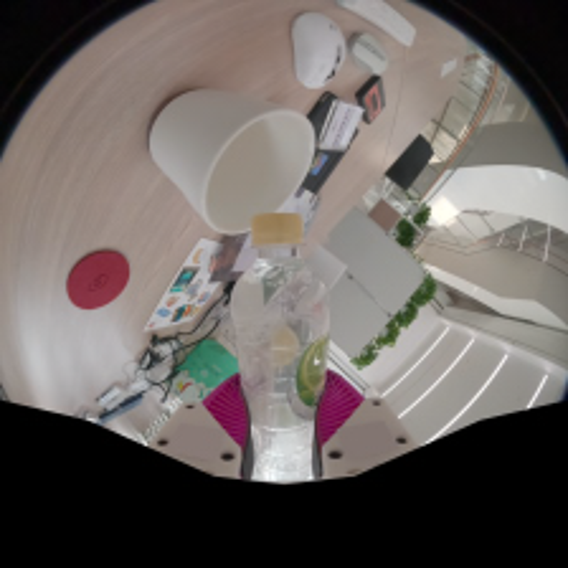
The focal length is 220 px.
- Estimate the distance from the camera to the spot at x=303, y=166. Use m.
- 0.144m
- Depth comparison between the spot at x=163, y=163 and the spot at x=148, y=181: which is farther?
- the spot at x=148, y=181
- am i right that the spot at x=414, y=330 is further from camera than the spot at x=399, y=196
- yes
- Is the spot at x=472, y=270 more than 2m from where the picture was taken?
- yes
